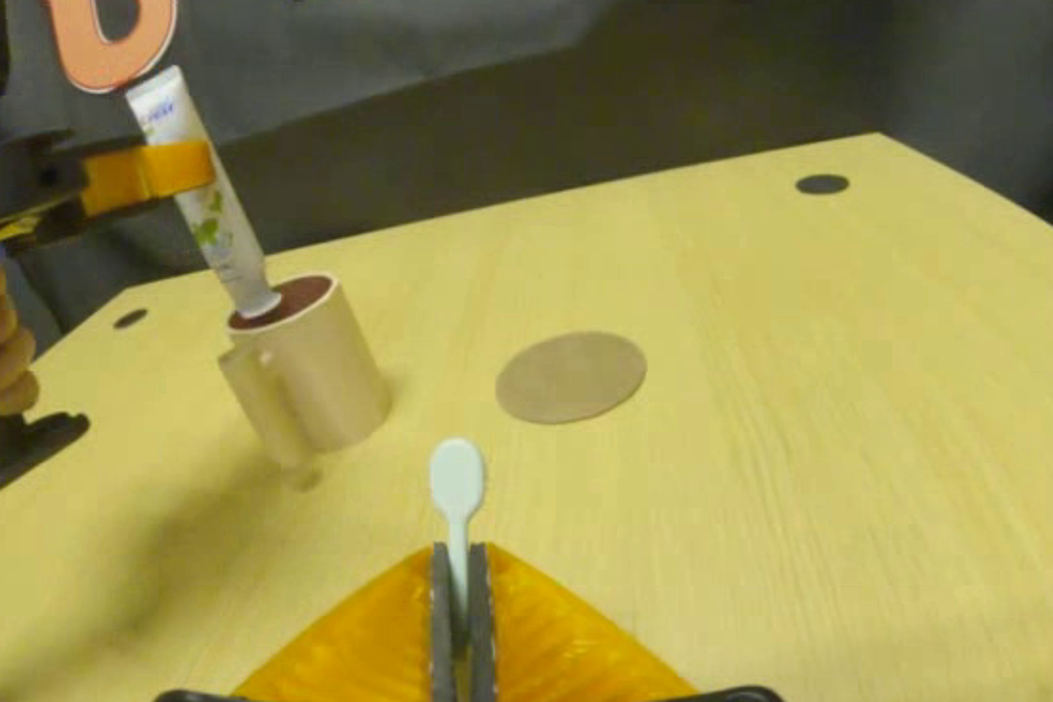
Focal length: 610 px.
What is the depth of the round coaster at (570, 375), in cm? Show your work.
Actual size ≈ 9.5 cm
Opposite edges: (498, 389), (645, 365)
Size in the image = sqrt((645 - 498)^2 + (389 - 365)^2) = 149 px
Depth = focal length * actual size / size in the image = 610 * 9.5 / 149 = 38.9 cm
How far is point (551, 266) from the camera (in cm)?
54.6
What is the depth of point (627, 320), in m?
0.42
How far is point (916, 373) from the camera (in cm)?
26.8
